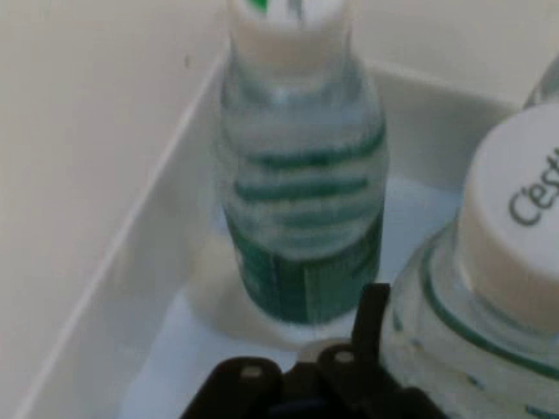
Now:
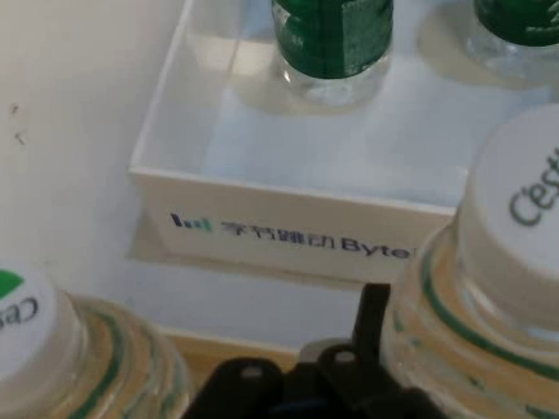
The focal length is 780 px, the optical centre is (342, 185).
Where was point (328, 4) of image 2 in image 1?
[286, 266]
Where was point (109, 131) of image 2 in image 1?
[35, 323]
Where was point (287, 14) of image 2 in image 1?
[243, 258]
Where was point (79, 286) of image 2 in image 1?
out of view
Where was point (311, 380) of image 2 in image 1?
on the gripper
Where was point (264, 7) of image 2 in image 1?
hidden
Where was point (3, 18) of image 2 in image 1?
out of view
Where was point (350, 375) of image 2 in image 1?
on the gripper
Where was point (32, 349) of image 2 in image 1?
out of view
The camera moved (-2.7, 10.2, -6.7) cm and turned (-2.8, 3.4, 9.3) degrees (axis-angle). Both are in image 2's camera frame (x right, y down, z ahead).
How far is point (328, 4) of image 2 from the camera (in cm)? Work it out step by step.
Match in image 1: (286, 266)
Lens distortion: small
With the camera's turn undone = (286, 266) rotated by (2.8, -3.4, -9.3) degrees = (251, 240)
Disparity in y = 240 - 4 = 236 px
Pixels from centre = 240 - 185 = 55 px
Depth = (focal length · move down - pixels from centre · move ahead) / disparity = (780 · 10.2 - 55 · (-6.7)) / 236 = (7956 - (-368.5)) / 236 = 8324.5 / 236 = 35.3 cm
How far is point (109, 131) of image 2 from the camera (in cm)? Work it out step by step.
Match in image 1: (35, 323)
Lens distortion: small
With the camera's turn undone = (35, 323) rotated by (2.8, -3.4, -9.3) degrees = (7, 339)
Disparity in y = 339 - 131 = 208 px
Pixels from centre = 339 - 185 = 154 px
Depth = (focal length · move down - pixels from centre · move ahead) / disparity = (780 · 10.2 - 154 · (-6.7)) / 208 = (7956 - (-1031.8)) / 208 = 8987.8 / 208 = 43.2 cm
